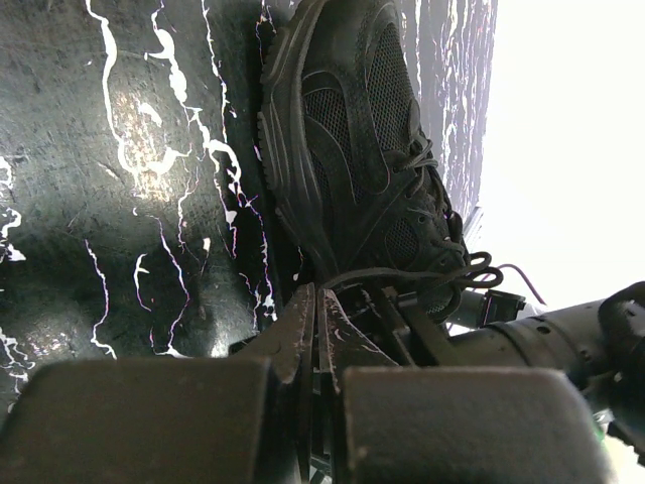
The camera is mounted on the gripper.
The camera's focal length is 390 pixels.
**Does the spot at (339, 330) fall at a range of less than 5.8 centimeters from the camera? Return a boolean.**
false

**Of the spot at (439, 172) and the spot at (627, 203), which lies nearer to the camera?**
spot at (439, 172)

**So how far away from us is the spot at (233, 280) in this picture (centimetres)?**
22.5

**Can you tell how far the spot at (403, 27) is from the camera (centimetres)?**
35.4

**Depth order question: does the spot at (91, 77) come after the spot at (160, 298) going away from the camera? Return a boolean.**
false

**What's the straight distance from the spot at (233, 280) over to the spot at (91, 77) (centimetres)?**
12.1

